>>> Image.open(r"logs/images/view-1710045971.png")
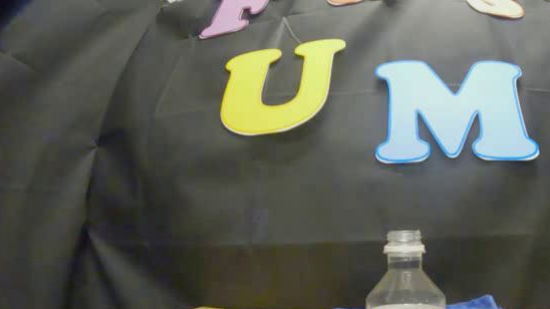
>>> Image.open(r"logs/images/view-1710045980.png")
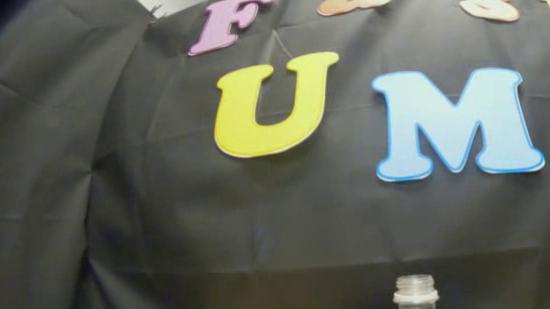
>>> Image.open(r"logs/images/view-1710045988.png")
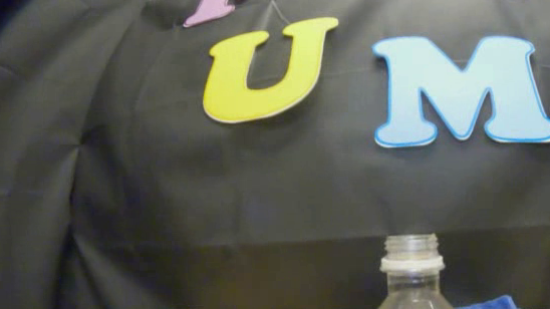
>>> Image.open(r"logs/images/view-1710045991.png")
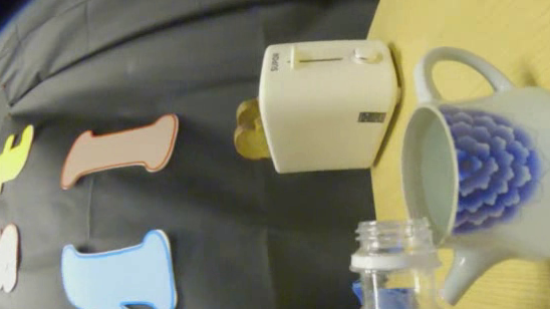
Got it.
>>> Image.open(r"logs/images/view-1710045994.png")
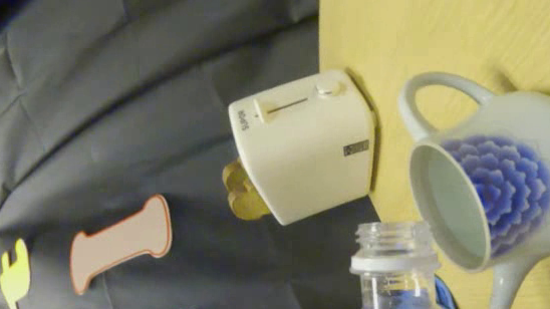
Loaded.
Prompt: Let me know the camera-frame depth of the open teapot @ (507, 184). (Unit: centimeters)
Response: 8.4

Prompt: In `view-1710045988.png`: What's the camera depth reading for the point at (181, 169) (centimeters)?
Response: 78.3

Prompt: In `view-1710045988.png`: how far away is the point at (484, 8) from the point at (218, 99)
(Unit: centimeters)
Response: 71.4

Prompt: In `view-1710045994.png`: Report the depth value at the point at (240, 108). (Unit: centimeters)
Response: 40.9

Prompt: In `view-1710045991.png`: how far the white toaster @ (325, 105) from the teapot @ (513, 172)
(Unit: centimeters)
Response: 31.5

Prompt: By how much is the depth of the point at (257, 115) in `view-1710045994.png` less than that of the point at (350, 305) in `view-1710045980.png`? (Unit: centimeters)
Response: 20.3

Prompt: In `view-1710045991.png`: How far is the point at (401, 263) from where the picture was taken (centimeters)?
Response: 9.0

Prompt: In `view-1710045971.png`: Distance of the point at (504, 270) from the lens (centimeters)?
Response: 51.7

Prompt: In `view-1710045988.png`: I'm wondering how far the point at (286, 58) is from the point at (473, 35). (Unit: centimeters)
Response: 44.5

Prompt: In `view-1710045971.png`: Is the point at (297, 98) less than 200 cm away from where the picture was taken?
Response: yes

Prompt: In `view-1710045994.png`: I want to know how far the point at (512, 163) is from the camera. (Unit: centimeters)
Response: 8.7

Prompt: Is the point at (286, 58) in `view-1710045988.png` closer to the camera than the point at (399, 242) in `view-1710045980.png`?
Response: no

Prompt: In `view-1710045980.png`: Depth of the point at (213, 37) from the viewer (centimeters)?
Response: 107.5

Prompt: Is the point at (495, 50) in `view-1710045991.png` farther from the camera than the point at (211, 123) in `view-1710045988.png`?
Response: no

